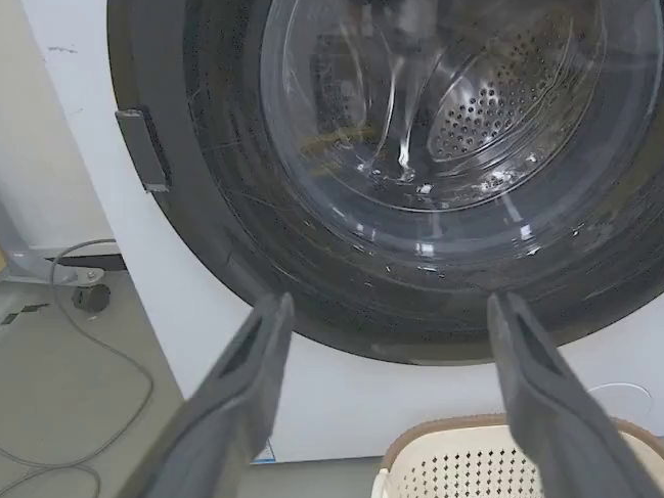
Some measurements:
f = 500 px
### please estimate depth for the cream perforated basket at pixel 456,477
544 mm

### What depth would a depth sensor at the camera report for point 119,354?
930 mm

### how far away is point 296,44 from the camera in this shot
388 mm

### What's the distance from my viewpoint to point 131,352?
929 mm

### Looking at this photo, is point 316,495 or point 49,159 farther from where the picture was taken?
Point 49,159

